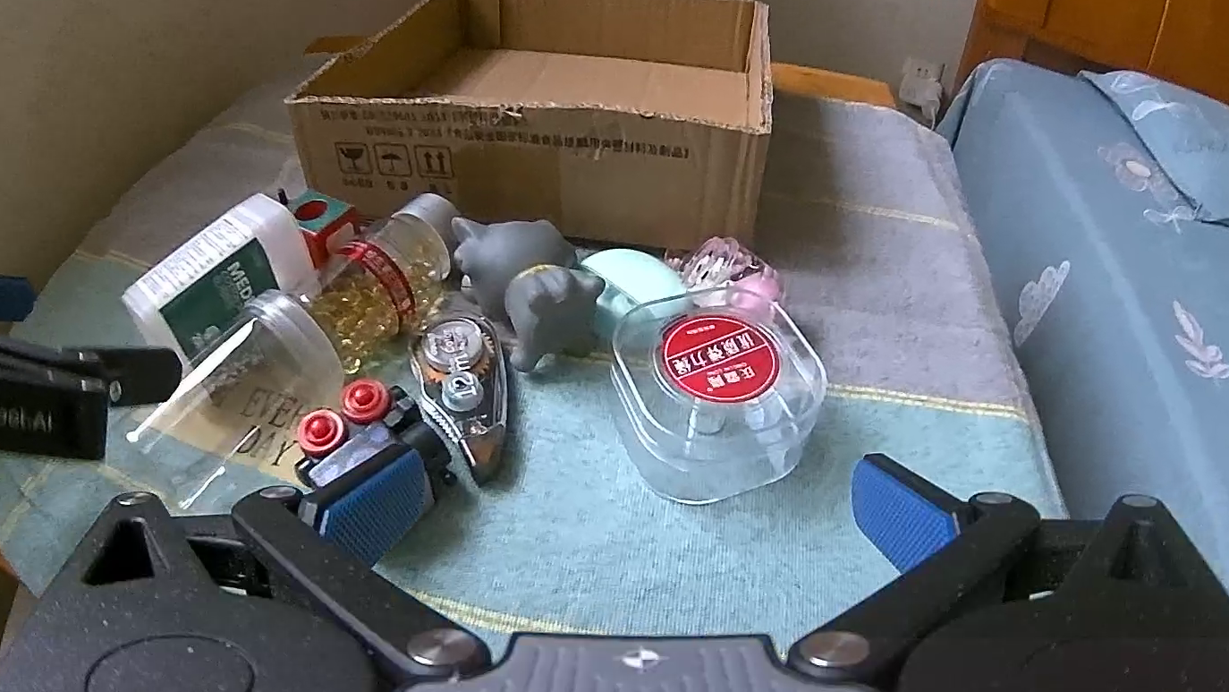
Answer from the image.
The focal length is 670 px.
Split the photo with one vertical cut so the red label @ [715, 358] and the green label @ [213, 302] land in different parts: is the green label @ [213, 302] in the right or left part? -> left
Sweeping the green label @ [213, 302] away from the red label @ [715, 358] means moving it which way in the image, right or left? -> left
